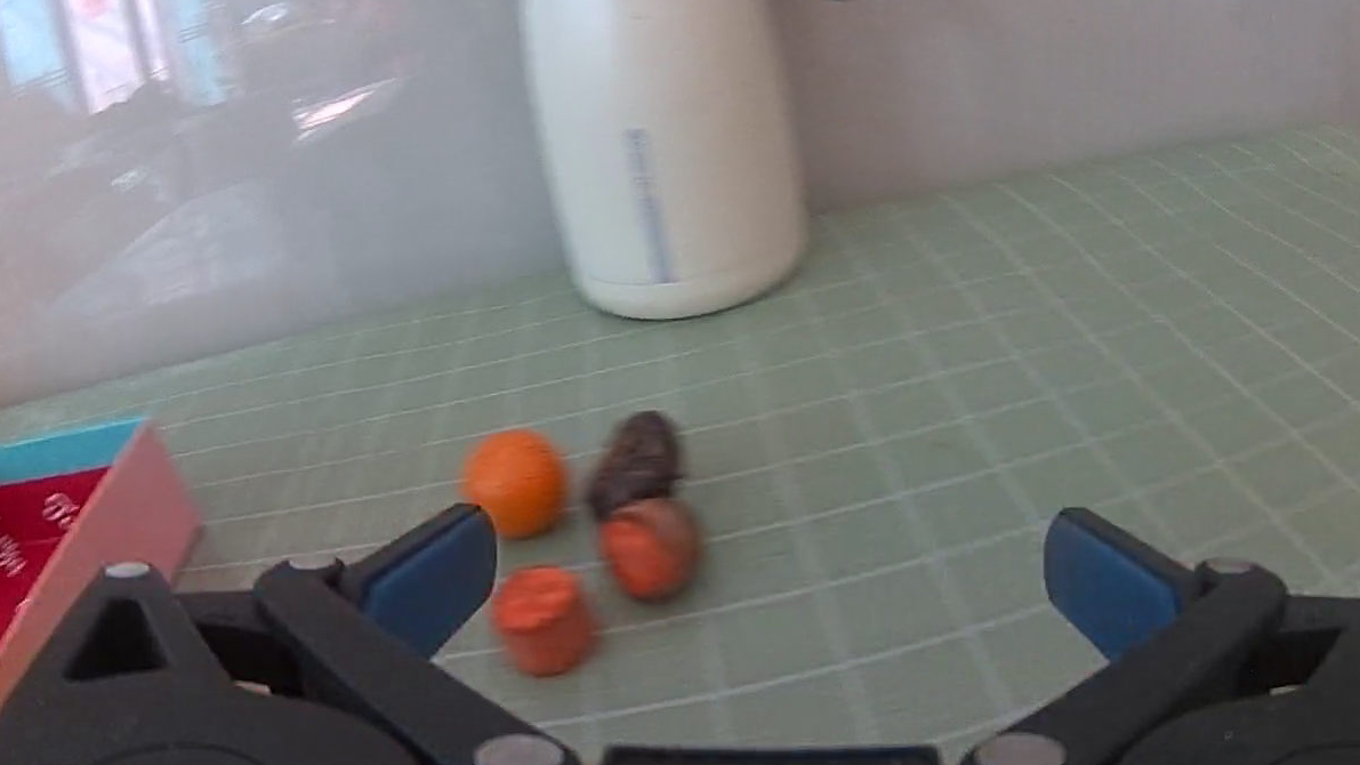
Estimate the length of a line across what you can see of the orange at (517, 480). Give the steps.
Physical size ≈ 3.8 cm
Edge pixels: (483, 441), (554, 522)
Apparent size = √((554 - 483)² + (522 - 441)²) = 108 px
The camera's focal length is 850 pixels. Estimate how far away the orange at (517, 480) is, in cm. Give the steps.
Distance from the camera = focal length · physical size / apparent size = 850 · 3.8 / 108 = 29.9 cm
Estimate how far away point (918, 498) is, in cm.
28.5
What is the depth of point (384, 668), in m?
0.066
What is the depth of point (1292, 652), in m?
0.073
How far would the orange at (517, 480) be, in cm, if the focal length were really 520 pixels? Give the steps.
Distance from the camera = focal length · physical size / apparent size = 520 · 3.8 / 108 = 18.3 cm
